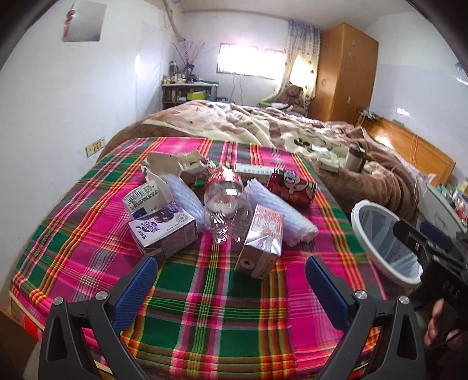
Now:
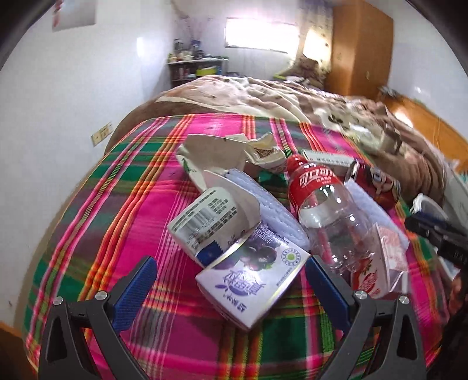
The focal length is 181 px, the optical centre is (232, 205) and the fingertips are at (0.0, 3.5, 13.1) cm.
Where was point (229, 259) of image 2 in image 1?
[147, 216]
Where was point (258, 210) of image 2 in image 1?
[169, 193]
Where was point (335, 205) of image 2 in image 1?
[228, 195]
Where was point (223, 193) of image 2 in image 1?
[153, 183]
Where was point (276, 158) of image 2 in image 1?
[195, 166]
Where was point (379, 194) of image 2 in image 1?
[292, 193]
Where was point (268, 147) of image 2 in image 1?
[195, 160]
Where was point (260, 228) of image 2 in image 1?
[171, 204]
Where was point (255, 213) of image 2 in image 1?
[168, 195]
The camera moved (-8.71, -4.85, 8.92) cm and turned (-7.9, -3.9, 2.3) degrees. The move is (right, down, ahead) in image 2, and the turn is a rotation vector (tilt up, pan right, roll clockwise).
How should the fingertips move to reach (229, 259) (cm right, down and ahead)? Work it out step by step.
Match in image 1: (147, 216)
Lens distortion: too large to triangulate
Depth ~ 12.1 cm
Right of the camera = (x - centre x) * depth / focal length = (229 - 232) * 12.1 / 181 = -0.2 cm
Down from the camera = (y - centre y) * depth / focal length = (259 - 205) * 12.1 / 181 = 3.6 cm
Offset = (right, down, depth) - fingertips = (-0.2, 3.6, 12.1) - (0.0, 3.5, 13.1) = (-0.2, 0.1, -1.0) cm
Would the fingertips close on that exact spot? yes
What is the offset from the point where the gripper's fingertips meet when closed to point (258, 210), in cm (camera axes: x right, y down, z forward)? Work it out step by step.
Match in image 1: (169, 193)
Lens distortion: small
With the camera's turn undone = (169, 193) rotated by (7.9, 3.9, -2.3) degrees = (181, 170)
Disparity in x = 181 - 258 = -77 px
Pixels from centre = 181 - 232 = -51 px
Depth = (focal length * move right - pixels from centre * move ahead) / disparity = (181 * (-8.71) - (-51) * 8.92) / (-77) = (-1576.51 - (-454.92)) / (-77) = -1121.59 / (-77) = 14.6 cm
Right of the camera = (x - centre x) * depth / focal length = (258 - 232) * 14.6 / 181 = 2.1 cm
Down from the camera = (y - centre y) * depth / focal length = (210 - 205) * 14.6 / 181 = 0.4 cm
Offset = (right, down, depth) - fingertips = (2.1, 0.4, 14.6) - (0.0, 3.5, 13.1) = (2.1, -3.1, 1.5) cm
Would the fingertips close on that exact spot? no
